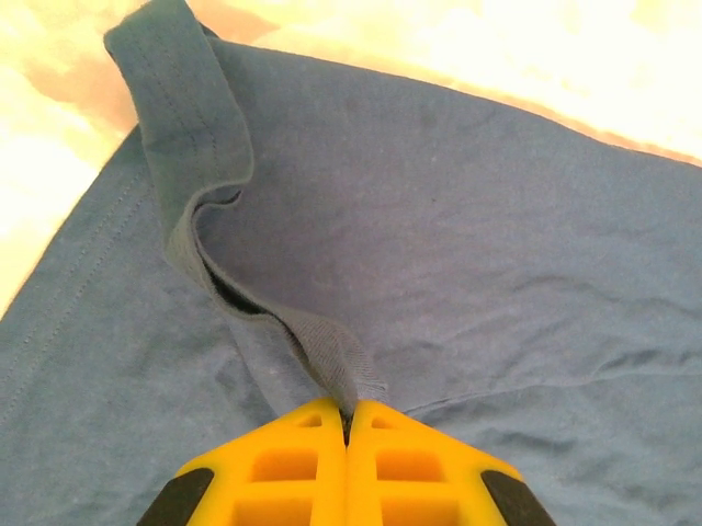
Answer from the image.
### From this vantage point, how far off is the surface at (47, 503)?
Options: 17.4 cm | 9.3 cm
17.4 cm

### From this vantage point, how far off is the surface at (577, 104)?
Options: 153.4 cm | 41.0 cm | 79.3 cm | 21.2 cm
21.2 cm

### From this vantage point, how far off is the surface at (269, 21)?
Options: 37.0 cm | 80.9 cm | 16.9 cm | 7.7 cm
16.9 cm

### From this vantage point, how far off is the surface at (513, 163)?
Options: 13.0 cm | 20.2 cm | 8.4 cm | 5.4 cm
20.2 cm

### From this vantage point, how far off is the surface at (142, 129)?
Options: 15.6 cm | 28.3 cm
15.6 cm

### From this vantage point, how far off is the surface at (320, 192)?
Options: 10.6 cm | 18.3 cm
18.3 cm

